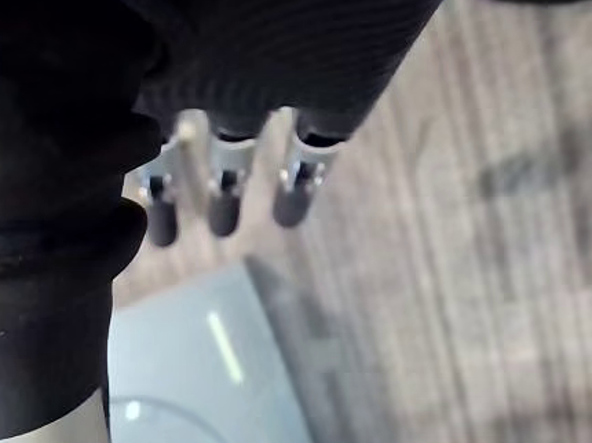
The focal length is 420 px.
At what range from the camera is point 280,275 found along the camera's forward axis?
25.79 inches

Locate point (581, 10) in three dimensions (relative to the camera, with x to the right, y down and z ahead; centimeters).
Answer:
(26.9, -19.9, 47.3)

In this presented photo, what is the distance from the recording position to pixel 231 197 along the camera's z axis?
0.558 feet

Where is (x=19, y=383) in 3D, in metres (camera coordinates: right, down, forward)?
(-0.039, 0.023, 0.052)

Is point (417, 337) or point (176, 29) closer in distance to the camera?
point (176, 29)

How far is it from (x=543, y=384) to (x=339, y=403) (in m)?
0.275

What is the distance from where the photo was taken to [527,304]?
54.1 cm

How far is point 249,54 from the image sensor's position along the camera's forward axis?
67 mm

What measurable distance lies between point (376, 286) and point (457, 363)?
14.7 centimetres

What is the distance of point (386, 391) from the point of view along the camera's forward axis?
0.630 m

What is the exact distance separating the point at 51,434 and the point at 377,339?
0.600 m

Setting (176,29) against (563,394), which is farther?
(563,394)

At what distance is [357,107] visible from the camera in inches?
4.49

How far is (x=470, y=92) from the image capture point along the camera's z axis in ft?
1.713

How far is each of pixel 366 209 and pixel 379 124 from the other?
0.353ft

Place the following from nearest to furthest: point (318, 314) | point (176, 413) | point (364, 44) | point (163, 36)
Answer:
1. point (163, 36)
2. point (364, 44)
3. point (176, 413)
4. point (318, 314)

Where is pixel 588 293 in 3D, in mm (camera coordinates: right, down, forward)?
(324, 85, 517)

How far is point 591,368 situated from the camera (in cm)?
52.8

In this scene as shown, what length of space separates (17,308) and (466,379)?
631 mm

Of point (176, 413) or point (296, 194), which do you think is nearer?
point (296, 194)

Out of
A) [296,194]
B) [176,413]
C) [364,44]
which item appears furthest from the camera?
[176,413]

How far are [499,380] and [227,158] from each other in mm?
561

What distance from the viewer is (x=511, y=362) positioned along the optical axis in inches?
22.03
